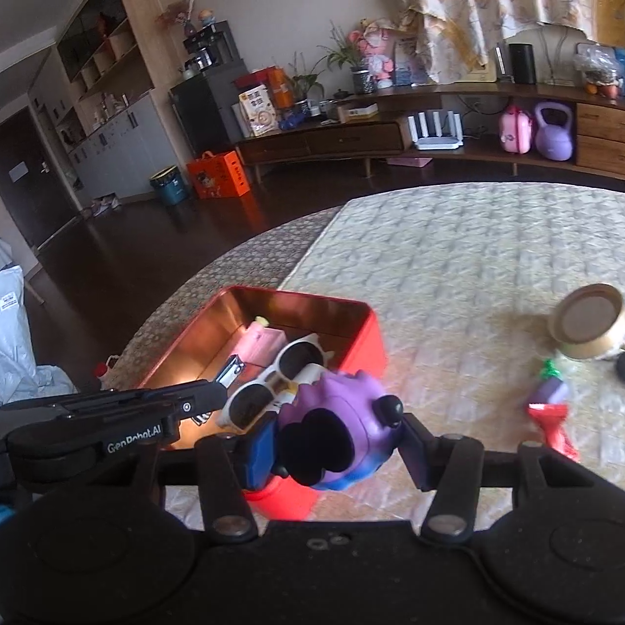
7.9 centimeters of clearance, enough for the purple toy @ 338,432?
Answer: Yes
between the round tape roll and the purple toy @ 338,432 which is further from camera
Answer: round tape roll
